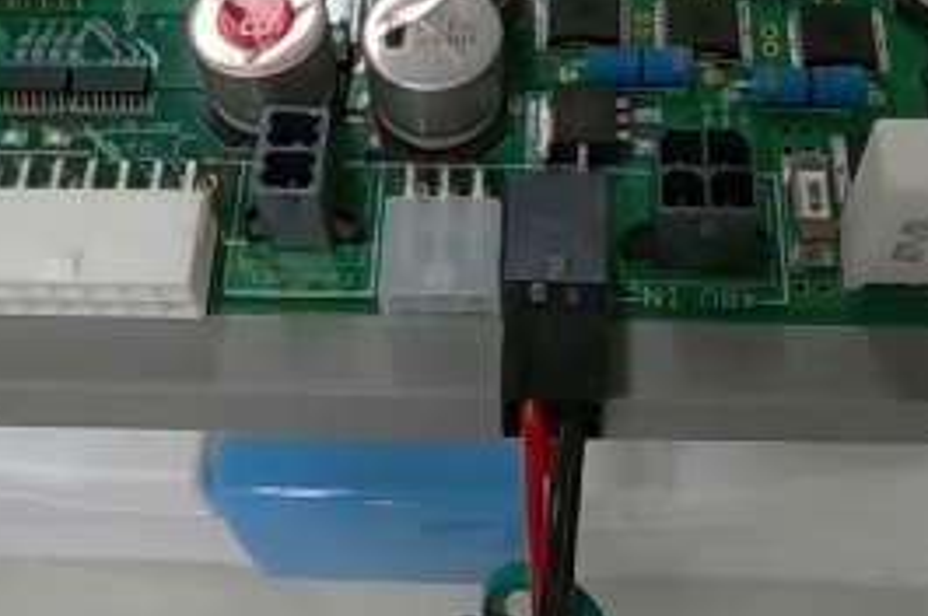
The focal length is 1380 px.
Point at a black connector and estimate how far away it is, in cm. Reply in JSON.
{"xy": [558, 330], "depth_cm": 15.6}
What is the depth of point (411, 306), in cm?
16.5
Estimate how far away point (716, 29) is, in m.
0.192
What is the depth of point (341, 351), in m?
0.168
